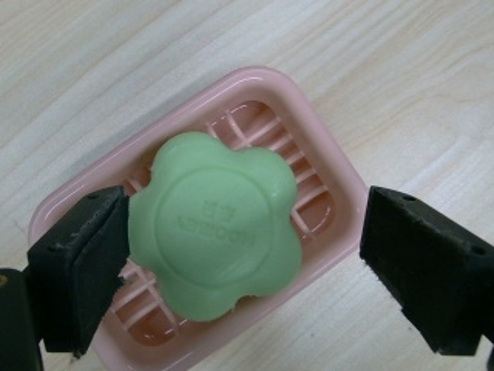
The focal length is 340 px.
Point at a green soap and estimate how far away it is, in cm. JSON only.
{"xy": [215, 241], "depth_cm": 11.0}
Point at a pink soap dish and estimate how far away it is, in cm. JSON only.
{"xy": [250, 110], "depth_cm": 14.7}
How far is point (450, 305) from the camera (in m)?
0.07
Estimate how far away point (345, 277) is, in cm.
16.2
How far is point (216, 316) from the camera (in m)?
0.11
